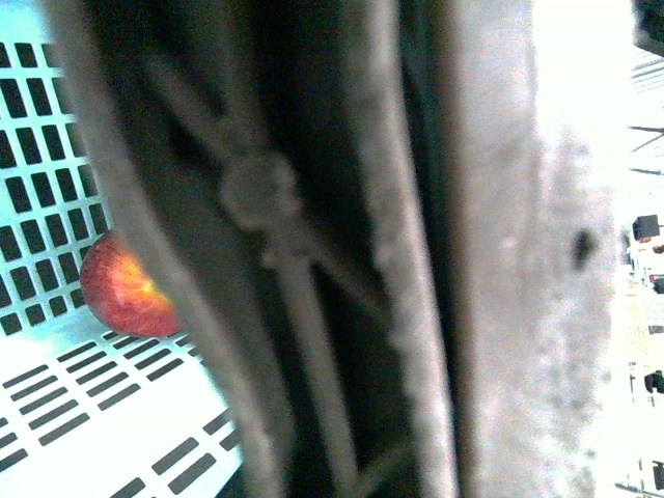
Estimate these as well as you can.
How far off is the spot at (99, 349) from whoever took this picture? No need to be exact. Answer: roughly 25 cm
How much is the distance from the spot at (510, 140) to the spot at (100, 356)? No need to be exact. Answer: roughly 26 cm
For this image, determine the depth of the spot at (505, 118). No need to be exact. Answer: roughly 6 cm
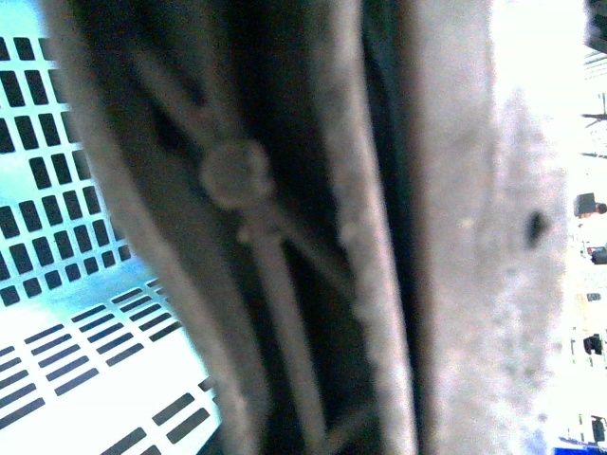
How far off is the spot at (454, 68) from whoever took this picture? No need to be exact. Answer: roughly 6 cm
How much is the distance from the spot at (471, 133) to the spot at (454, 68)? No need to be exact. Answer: roughly 1 cm
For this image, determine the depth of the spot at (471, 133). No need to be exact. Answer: roughly 6 cm
